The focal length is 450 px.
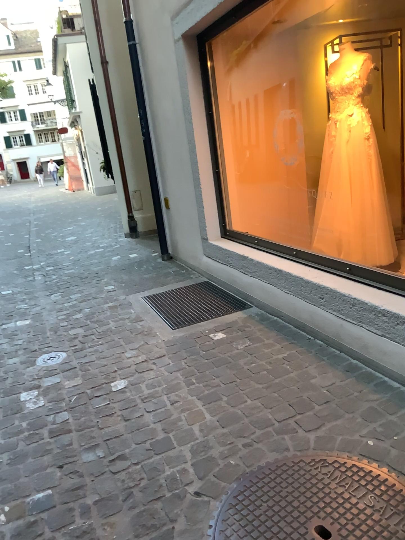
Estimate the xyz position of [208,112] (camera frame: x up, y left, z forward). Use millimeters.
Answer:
(1281, -61, 3775)

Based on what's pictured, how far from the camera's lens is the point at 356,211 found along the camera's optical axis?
353 centimetres

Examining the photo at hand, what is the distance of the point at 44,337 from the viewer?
332 centimetres

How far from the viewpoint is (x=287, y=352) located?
8.48 ft

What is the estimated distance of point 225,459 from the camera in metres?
1.77

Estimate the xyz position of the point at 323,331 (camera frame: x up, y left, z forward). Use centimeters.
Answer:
(-39, -70, 260)

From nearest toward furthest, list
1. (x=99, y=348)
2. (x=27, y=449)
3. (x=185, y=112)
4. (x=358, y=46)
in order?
(x=27, y=449) < (x=99, y=348) < (x=358, y=46) < (x=185, y=112)

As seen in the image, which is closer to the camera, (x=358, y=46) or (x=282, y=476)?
(x=282, y=476)

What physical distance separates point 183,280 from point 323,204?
1.49 meters

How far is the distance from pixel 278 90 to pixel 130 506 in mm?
3386

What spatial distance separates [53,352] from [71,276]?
2.01m

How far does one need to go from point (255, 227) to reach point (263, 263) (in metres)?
1.03

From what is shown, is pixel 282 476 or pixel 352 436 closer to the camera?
pixel 282 476

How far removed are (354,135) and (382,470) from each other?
2570 mm

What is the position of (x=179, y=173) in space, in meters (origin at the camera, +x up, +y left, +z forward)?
(0.88, 0.21, 4.32)

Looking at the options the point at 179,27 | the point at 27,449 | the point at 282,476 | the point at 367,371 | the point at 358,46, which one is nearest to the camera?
the point at 282,476

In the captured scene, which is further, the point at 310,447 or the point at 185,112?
the point at 185,112

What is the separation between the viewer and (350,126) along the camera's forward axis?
135 inches

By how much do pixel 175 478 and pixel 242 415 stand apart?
0.45 m

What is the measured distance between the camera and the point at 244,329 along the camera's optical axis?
3.01m

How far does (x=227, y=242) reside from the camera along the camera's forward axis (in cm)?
364

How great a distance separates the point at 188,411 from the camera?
7.03 feet

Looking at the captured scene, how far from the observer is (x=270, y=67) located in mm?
3803
